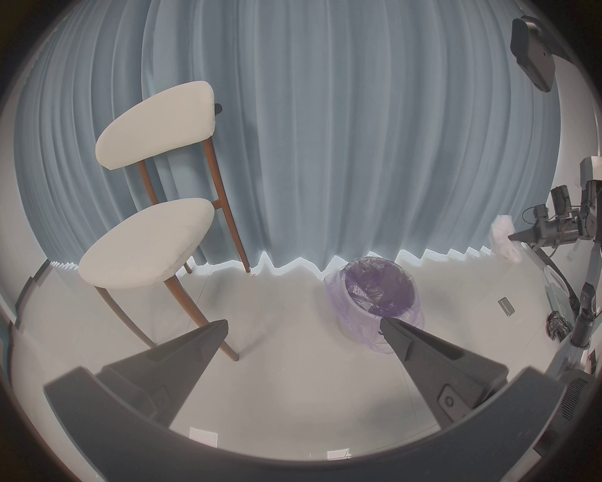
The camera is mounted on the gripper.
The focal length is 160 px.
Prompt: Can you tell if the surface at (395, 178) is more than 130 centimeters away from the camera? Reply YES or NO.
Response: NO

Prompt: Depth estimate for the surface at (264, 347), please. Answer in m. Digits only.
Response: 0.509

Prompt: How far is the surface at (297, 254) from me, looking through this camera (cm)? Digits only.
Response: 83.2

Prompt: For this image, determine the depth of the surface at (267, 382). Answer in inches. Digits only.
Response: 16.1

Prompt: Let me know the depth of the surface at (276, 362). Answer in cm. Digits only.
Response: 46.5

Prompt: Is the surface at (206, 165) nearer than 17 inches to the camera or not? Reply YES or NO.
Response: NO

